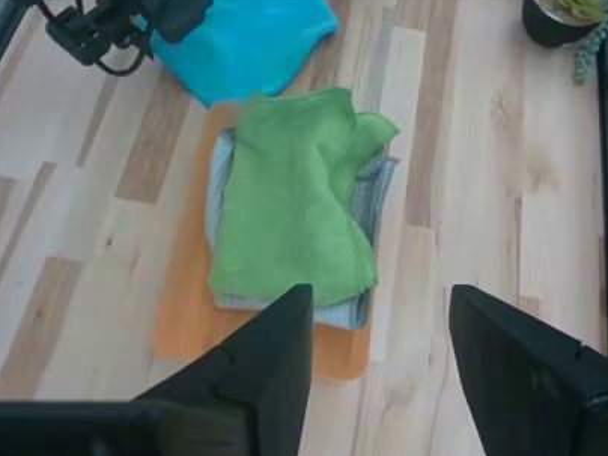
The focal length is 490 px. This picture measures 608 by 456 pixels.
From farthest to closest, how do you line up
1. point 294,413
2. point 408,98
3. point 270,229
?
1. point 408,98
2. point 270,229
3. point 294,413

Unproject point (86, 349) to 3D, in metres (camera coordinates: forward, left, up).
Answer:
(0.478, 0.206, -0.116)

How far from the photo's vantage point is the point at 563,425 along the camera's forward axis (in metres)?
0.06

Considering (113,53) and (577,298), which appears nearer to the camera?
(577,298)

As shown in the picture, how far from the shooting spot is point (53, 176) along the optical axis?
0.54 metres

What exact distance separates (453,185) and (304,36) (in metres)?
0.25

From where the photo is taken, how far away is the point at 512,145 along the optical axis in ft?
1.83

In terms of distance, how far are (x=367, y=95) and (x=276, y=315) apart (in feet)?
1.73

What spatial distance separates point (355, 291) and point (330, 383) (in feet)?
0.36

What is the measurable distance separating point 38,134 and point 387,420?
48.1cm

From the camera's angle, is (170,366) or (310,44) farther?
(310,44)

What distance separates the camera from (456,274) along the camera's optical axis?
0.50 m

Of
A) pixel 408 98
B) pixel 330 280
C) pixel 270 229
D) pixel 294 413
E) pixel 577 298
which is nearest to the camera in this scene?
pixel 294 413

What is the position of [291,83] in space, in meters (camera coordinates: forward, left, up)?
(0.582, 0.014, 0.173)

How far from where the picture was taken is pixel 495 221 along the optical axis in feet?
1.72

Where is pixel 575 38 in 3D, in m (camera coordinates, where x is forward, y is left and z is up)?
(0.569, -0.335, 0.233)

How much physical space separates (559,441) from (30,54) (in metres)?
0.68

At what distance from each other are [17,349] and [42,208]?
0.474 feet

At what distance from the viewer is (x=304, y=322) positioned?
87 millimetres

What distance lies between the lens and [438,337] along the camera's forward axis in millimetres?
482

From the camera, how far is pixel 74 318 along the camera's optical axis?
1.601 feet

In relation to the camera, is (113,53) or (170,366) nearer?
(170,366)

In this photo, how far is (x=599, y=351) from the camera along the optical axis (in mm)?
476
